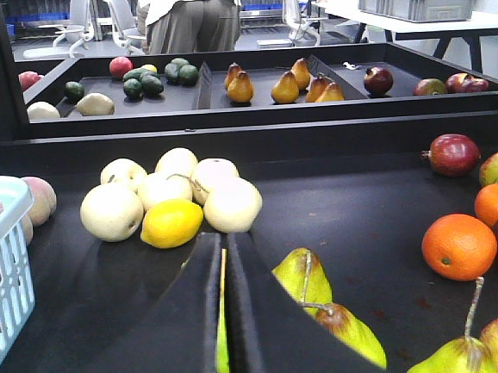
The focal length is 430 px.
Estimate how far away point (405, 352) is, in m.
0.427
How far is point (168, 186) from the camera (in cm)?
64.1
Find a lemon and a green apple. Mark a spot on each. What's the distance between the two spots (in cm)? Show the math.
Lemon: pixel (173, 220), depth ~ 57.8 cm
Green apple: pixel (112, 209), depth ~ 58.9 cm
Difference across the image ~ 8.6 cm
Depth difference = 58.9 - 57.8 = 1.1 cm
Total distance = sqrt(difference across the image**2 + depth difference**2) = sqrt(8.6**2 + 1.1**2) = 8.7 cm
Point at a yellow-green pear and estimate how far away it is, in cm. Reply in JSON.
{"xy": [301, 274], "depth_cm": 42.7}
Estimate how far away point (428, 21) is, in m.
2.143
